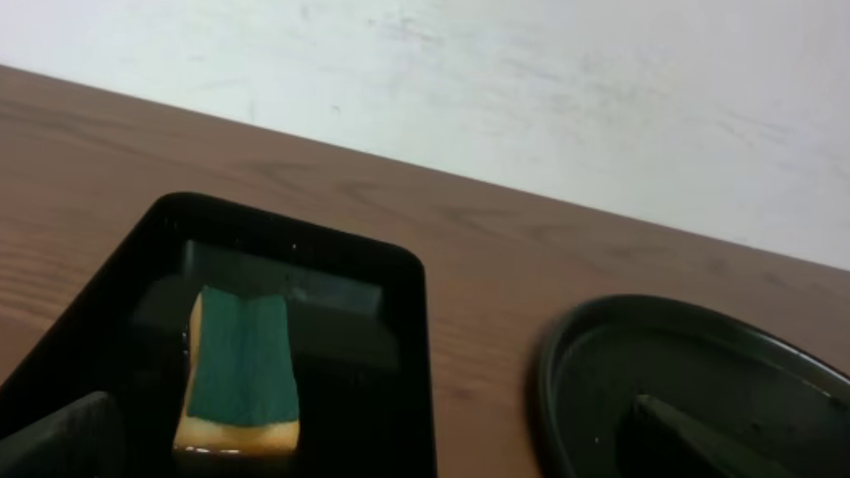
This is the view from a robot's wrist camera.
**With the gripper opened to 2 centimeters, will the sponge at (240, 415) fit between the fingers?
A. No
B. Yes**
A. No

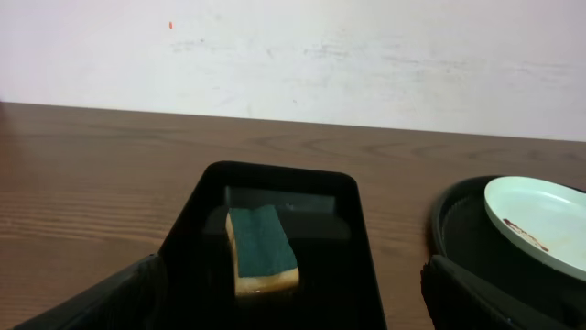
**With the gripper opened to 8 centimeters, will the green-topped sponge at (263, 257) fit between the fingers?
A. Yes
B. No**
A. Yes

